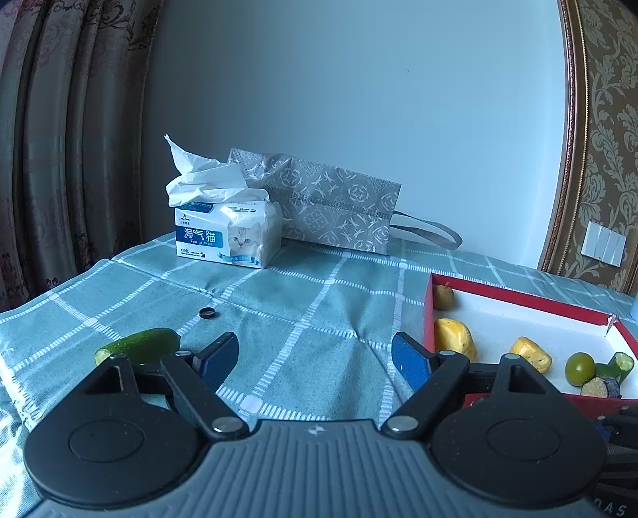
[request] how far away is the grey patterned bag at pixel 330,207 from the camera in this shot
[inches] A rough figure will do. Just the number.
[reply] 19
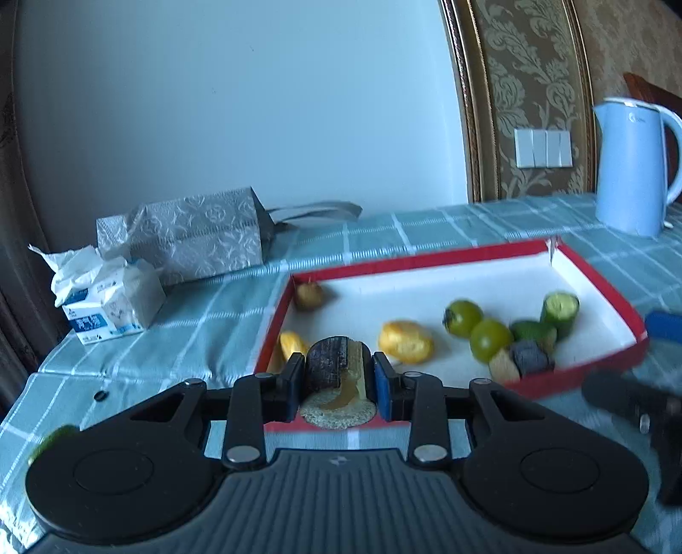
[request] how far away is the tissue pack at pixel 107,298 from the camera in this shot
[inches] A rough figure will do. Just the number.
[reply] 13
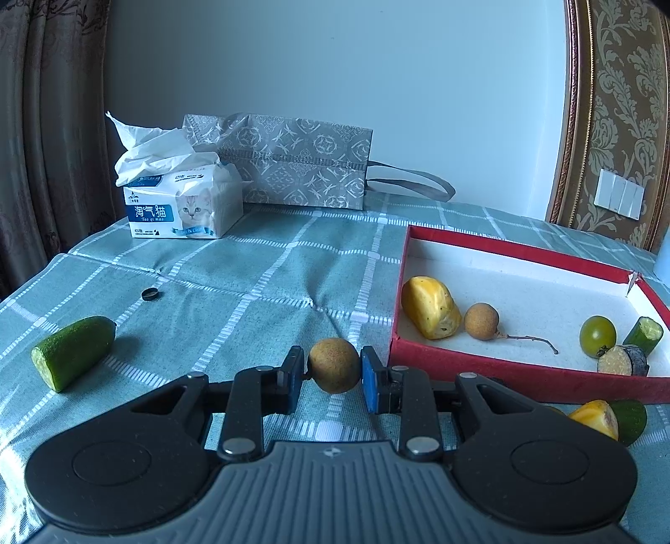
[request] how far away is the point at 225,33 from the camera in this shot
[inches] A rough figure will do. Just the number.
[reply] 23
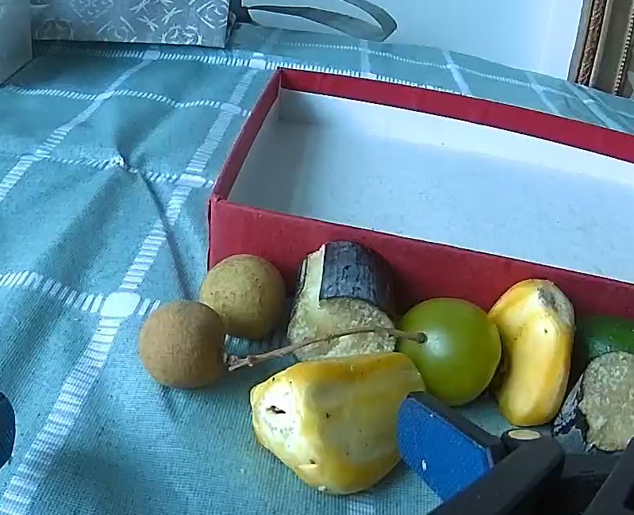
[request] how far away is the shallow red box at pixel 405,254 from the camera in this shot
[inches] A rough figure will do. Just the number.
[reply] 8
